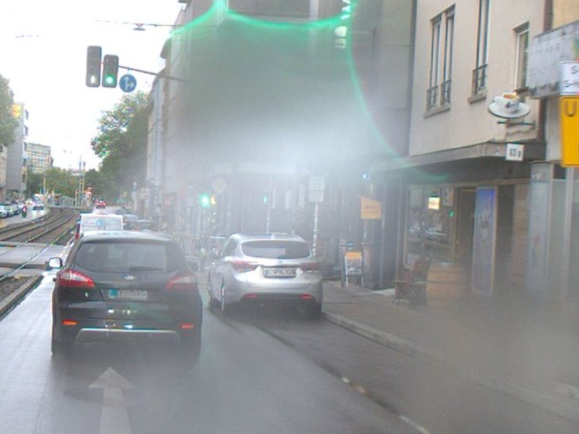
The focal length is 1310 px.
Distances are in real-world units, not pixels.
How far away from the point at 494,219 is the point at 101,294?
9.19m

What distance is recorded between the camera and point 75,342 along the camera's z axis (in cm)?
1449

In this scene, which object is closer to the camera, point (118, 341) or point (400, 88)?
point (118, 341)

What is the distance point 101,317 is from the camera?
47.5ft

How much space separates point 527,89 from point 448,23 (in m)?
9.03

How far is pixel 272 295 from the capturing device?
23586 mm

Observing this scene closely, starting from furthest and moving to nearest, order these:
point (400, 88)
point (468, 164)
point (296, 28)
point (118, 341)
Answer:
point (296, 28)
point (400, 88)
point (468, 164)
point (118, 341)

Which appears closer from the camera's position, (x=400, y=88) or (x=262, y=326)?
(x=262, y=326)

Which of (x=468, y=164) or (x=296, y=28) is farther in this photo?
(x=296, y=28)

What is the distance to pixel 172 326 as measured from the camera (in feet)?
47.9

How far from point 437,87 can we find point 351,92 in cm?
775

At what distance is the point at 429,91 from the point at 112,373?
16.2 metres

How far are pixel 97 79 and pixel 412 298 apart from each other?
18.3 metres

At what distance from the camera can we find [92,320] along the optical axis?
47.6ft

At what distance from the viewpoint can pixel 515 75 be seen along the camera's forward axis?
21.8m

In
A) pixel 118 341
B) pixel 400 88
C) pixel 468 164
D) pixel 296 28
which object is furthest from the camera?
pixel 296 28

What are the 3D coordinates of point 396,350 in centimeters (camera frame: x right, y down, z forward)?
(148, 177, 1859)

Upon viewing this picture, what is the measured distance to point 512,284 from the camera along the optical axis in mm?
21977

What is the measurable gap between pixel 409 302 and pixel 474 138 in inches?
226

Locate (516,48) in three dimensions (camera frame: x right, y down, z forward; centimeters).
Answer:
(364, -260, 2178)

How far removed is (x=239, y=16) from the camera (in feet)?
202

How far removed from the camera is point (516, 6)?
2181 centimetres

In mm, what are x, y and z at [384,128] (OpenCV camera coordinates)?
(2169, -1942, 30770)
